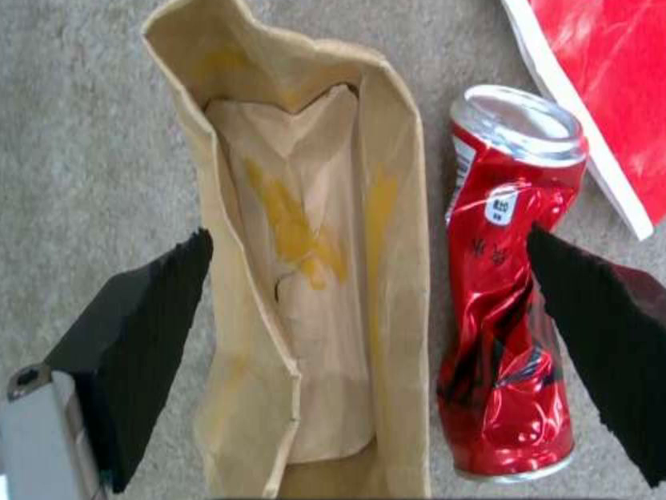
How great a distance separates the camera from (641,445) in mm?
80

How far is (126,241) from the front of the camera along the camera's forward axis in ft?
0.65

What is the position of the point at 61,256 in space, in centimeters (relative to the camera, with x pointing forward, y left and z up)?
(20.0, 13.8, -0.3)

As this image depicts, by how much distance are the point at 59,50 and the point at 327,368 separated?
0.17 metres

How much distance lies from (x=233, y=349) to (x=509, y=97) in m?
0.16

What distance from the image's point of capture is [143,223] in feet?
0.64

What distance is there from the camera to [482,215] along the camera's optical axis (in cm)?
16.1

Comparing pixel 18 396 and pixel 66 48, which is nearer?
pixel 18 396

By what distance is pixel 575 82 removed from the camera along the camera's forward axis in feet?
0.54

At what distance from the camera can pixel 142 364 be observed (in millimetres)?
85

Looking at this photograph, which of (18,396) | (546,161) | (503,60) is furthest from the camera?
(503,60)

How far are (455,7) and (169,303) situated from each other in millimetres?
155

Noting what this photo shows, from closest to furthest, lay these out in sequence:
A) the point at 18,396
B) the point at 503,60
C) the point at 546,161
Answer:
1. the point at 18,396
2. the point at 546,161
3. the point at 503,60

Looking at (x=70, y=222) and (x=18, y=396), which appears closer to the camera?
(x=18, y=396)

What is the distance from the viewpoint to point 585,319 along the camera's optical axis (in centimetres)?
9.6

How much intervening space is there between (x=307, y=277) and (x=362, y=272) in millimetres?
27

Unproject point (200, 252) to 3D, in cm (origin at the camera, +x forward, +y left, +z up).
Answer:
(11.9, 4.0, -0.1)

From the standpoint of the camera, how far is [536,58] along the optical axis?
16.5cm

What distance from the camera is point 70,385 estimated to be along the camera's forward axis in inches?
2.71

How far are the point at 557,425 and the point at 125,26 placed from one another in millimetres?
232

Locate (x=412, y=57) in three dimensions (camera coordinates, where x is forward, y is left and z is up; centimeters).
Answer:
(18.0, -3.7, 6.7)

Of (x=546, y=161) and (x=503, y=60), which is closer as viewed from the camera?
(x=546, y=161)

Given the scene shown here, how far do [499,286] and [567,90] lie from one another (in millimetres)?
71
